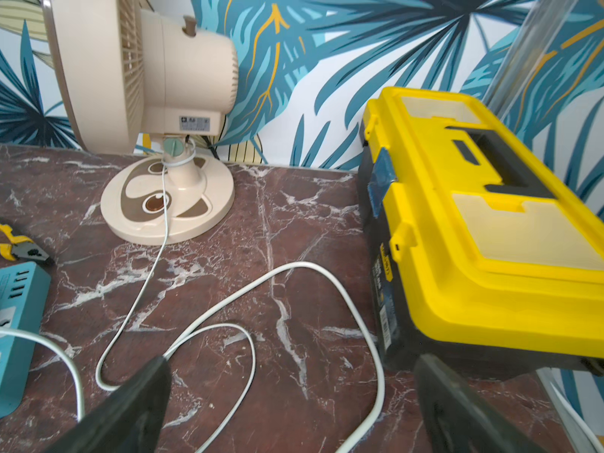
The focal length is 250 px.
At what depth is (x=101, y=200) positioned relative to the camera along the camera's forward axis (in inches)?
16.10

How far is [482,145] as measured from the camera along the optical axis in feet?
1.02

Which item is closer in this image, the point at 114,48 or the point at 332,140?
the point at 114,48

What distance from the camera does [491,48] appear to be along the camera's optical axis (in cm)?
43.6

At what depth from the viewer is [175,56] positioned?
0.29 m

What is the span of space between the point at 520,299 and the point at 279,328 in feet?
0.79

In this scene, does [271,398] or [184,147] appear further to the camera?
[184,147]

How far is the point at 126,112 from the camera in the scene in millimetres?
245

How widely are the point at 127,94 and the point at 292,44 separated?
29.9 centimetres

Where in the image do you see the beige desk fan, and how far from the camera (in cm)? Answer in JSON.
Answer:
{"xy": [140, 78], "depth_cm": 26.6}

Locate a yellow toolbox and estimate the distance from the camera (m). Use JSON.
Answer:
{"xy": [484, 219], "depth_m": 0.215}

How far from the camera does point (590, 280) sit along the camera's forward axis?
185 millimetres

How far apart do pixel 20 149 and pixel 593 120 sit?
97.9cm

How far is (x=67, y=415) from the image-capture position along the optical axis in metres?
0.24

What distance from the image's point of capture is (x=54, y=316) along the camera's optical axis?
30.4 cm

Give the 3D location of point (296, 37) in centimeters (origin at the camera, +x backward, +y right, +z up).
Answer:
(-42.6, -1.0, 29.8)

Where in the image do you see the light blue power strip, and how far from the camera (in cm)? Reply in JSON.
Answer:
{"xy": [11, 298], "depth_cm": 28.2}

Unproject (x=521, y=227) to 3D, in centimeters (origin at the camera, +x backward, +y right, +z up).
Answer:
(-21.3, 17.8, -0.1)

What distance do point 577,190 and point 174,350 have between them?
21.24 inches

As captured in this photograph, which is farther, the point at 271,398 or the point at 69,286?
the point at 69,286
